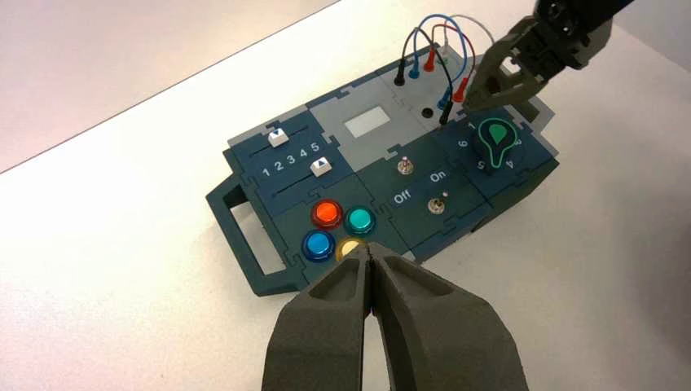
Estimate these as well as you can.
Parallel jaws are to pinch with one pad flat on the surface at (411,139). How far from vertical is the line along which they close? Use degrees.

0

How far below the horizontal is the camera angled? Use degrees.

65

